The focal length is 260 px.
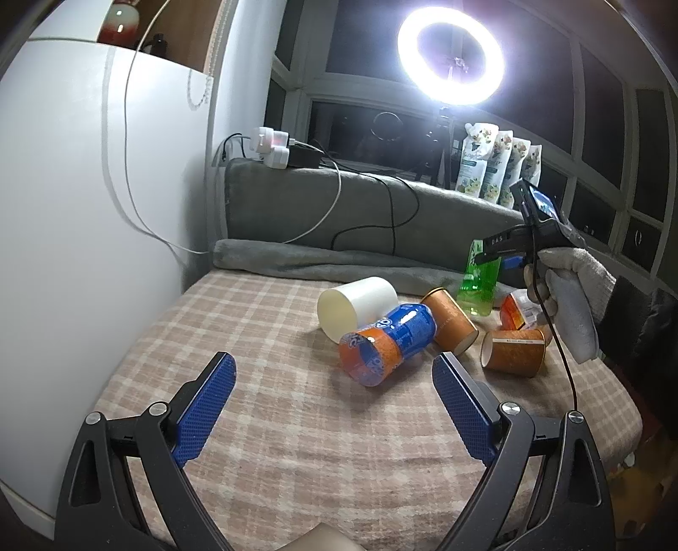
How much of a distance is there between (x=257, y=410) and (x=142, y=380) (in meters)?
0.14

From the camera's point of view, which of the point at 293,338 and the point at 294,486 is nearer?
the point at 294,486

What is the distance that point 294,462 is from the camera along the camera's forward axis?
0.18m

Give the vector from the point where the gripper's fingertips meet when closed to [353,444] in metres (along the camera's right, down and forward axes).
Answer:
(0.018, 0.110, 0.071)

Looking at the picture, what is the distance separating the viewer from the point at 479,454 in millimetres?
61

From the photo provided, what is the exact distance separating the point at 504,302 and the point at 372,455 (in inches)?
13.56

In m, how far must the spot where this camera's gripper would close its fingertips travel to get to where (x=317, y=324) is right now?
0.23

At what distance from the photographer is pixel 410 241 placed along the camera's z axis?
0.48m

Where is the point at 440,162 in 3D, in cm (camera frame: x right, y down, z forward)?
(23.0, -26.0, 49.3)

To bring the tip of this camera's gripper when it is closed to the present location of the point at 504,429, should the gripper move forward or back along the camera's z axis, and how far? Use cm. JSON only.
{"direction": "back", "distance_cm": 7.2}

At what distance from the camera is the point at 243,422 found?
0.20 meters

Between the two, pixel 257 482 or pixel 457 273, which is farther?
pixel 457 273

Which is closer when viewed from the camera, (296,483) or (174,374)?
(296,483)

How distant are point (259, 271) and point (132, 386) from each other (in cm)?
30.2

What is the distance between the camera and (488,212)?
439mm

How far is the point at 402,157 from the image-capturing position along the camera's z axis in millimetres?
1121

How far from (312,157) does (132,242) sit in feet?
1.13

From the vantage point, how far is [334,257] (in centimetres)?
47.4

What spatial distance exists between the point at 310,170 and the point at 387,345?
0.34m

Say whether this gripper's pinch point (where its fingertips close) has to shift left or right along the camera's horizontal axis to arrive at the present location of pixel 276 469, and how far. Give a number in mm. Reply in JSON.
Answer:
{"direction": "left", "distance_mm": 47}

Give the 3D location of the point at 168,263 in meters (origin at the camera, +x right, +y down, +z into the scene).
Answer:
(-0.293, -0.033, 0.397)

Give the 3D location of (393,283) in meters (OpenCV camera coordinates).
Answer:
(0.106, 0.002, 0.463)

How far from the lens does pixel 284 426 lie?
0.689 ft

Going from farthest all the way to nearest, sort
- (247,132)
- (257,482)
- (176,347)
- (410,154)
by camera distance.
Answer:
(410,154) → (247,132) → (176,347) → (257,482)

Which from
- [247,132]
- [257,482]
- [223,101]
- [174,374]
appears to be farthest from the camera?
[247,132]

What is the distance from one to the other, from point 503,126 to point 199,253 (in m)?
1.40

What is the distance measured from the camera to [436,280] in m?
0.46
